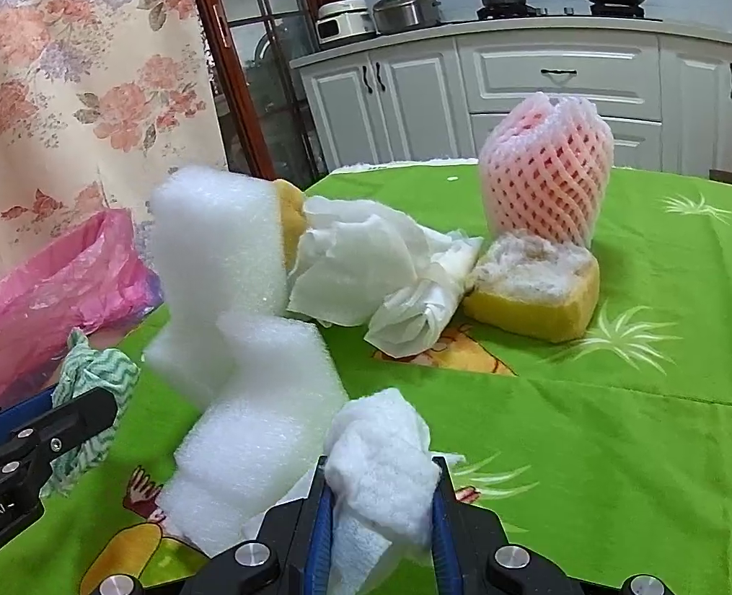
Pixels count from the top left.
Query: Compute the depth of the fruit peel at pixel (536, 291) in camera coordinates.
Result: 0.199 m
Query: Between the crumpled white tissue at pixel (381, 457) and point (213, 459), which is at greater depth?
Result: point (213, 459)
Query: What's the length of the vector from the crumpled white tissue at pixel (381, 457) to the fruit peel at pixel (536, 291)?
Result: 0.131 m
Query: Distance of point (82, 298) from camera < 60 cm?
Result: yes
